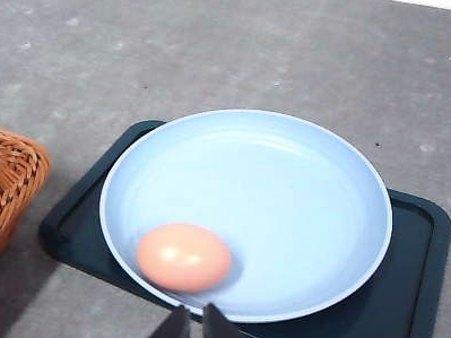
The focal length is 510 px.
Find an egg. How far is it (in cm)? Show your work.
Pixel: (185, 256)
Edges: (137, 258), (232, 258)
Size in pixels = 232 - 137 = 95 px
Actual size ≈ 5.8 cm
Distance = focal length × actual size / size in pixels = 510 × 5.8 / 95 = 31.1 cm
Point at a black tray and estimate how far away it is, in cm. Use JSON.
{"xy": [412, 310], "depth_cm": 32.2}
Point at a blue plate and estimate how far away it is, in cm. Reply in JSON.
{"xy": [297, 199], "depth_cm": 38.0}
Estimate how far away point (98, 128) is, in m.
0.461
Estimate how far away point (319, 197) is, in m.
0.379
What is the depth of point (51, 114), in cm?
47.6
